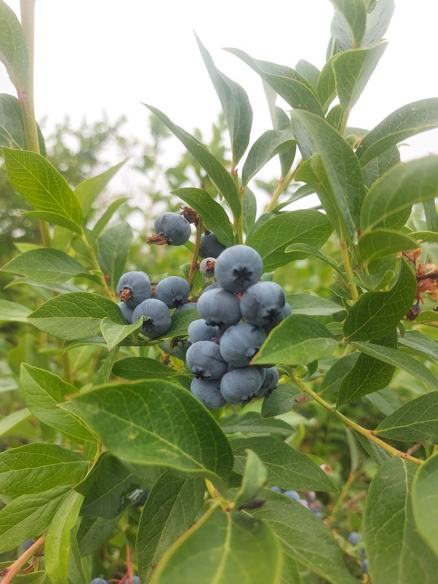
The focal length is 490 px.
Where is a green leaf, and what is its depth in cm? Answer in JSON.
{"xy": [156, 426], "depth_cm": 13.6}
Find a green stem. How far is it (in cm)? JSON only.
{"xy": [354, 424], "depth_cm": 18.8}
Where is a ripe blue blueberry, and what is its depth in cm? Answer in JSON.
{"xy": [238, 268], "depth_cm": 15.6}
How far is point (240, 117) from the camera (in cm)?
20.8
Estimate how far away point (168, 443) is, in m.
0.136
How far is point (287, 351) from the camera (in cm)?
14.2
